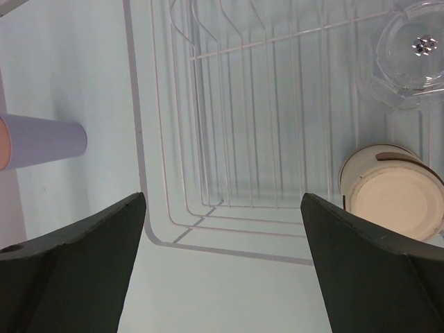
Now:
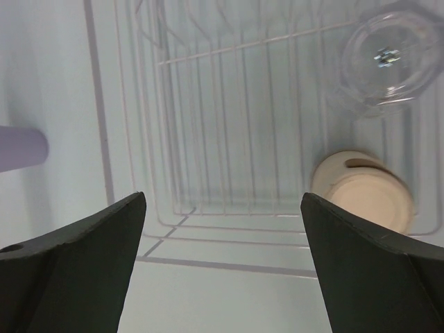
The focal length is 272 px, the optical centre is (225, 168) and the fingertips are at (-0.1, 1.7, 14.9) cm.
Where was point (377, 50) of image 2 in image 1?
[415, 38]
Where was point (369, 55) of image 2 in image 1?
[405, 44]
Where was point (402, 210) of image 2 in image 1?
[437, 205]
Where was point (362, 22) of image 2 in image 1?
[398, 10]
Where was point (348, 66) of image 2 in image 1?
[382, 56]
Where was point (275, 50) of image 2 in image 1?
[306, 43]
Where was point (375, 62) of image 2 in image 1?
[413, 51]
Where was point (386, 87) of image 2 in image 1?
[424, 77]
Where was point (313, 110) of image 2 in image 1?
[344, 103]
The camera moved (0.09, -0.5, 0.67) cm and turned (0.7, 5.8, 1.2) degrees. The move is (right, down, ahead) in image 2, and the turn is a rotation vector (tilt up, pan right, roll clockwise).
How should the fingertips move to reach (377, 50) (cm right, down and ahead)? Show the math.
Match in image 1: (415, 38)
Lens distortion: small
Corrected for the turn = (415, 38) rotated by (-0.7, -5.8, -1.2) degrees = (373, 46)
Shift in x = 373 − 377 = -4 px, too small to triangulate
Depth by eye ≈ 17.7 cm
Right of the camera ≈ 10.1 cm
Down from the camera ≈ -7.8 cm
Offset = (right, down, depth) − fingertips = (10.1, -7.8, 17.7) − (-0.1, 1.7, 14.9) = (10.2, -9.5, 2.8) cm
Is that point where the fingertips would close? no
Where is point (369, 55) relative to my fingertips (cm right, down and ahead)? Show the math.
Match in image 1: (405, 44)
Lens distortion: small
Corrected for the turn = (405, 44) rotated by (-0.7, -5.8, -1.2) degrees = (365, 52)
Shift in x = 365 − 369 = -4 px, too small to triangulate
Depth by eye ≈ 17.9 cm
Right of the camera = (x − centre x) × depth / focal length = (369 − 225) × 17.9 / 272 = 9.5 cm
Down from the camera = (y − centre y) × depth / focal length = (55 − 168) × 17.9 / 272 = -7.4 cm
Offset = (right, down, depth) − fingertips = (9.5, -7.4, 17.9) − (-0.1, 1.7, 14.9) = (9.6, -9.1, 3.0) cm
Is that point where the fingertips would close? no
